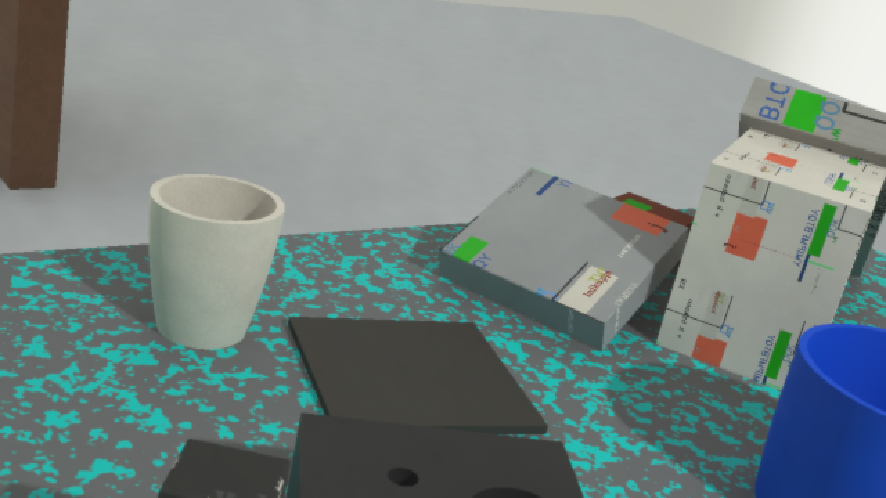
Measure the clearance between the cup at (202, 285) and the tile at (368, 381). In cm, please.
1.7 centimetres
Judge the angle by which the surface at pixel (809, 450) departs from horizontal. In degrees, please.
89°
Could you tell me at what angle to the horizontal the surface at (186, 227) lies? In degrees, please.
88°
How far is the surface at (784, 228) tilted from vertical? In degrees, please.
0°
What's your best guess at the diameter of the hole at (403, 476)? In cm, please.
0.9 centimetres
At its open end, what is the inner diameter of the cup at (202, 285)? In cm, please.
4.4 centimetres
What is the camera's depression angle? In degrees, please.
21°
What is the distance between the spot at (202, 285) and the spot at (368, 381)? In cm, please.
7.1 centimetres
